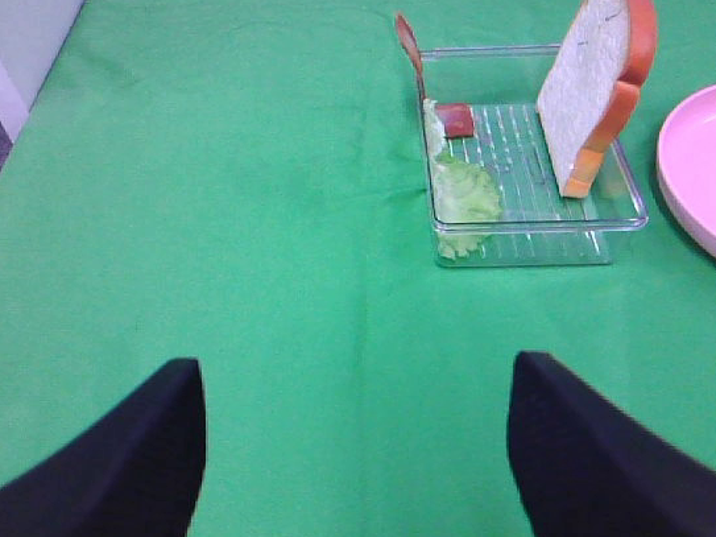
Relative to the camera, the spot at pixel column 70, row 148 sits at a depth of 52.3 cm.
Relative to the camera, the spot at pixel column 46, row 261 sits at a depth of 45.3 cm.
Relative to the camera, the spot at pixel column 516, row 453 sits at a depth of 11.9 cm.
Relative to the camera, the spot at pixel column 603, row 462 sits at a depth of 8.4 cm.
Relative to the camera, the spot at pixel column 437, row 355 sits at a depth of 40.5 cm.
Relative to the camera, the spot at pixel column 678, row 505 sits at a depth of 7.3 cm.
